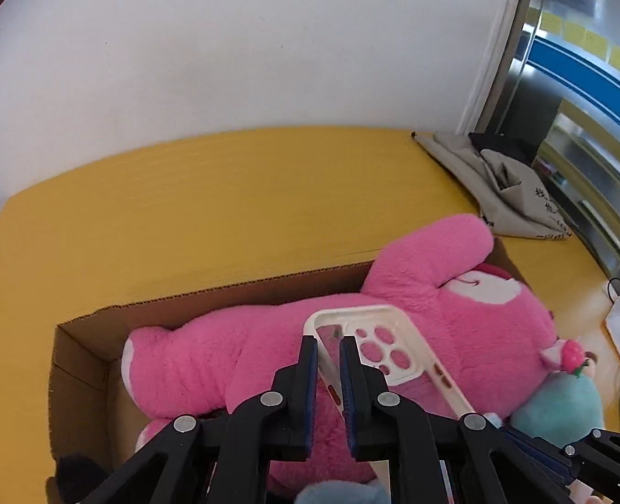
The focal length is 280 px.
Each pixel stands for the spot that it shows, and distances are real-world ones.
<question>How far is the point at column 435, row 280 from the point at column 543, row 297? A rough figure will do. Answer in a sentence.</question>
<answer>The distance separating the point at column 435, row 280 and the point at column 543, row 297 is roughly 13 in.</answer>
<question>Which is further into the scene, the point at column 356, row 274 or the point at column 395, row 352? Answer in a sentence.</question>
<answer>Of the pair the point at column 356, row 274 and the point at column 395, row 352, the one farther out is the point at column 356, row 274.</answer>
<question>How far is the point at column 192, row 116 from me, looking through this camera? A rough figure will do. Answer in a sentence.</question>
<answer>Looking through the camera, the point at column 192, row 116 is about 20 in away.</answer>
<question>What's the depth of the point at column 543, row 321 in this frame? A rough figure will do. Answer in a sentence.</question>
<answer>The camera depth at the point at column 543, row 321 is 6 in.</answer>
